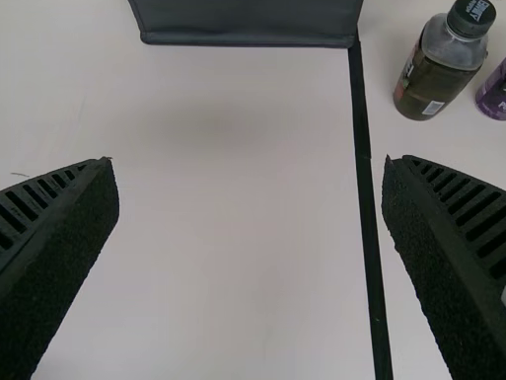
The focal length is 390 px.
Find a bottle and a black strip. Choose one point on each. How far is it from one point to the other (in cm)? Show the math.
Bottle: pixel (449, 53), depth ≈ 38.2 cm
Black strip: pixel (381, 362), depth ≈ 38.0 cm
Difference across the image ≈ 31.3 cm
Depth difference = 38.2 - 38.0 = 0.2 cm
Straight-line distance = √(difference across the image² + depth difference²) = √(31.3² + 0.2²) = 31.3 cm
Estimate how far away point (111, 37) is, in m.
0.547
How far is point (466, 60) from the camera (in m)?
0.382
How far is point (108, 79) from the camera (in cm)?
51.7
